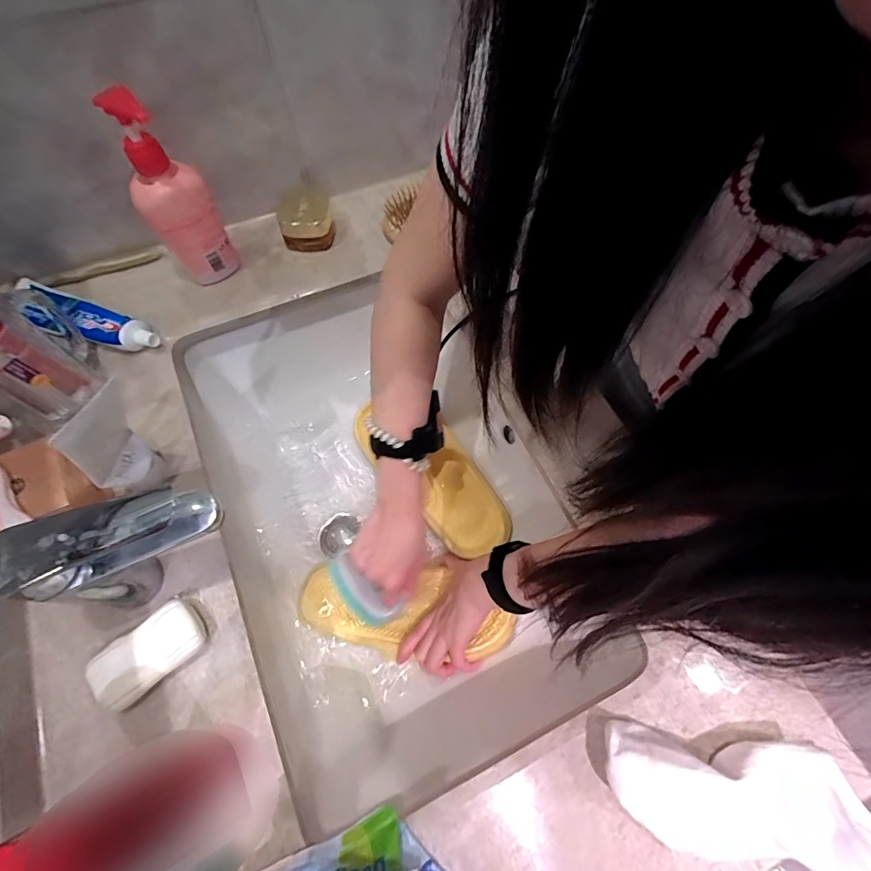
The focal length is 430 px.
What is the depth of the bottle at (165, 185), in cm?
43.7
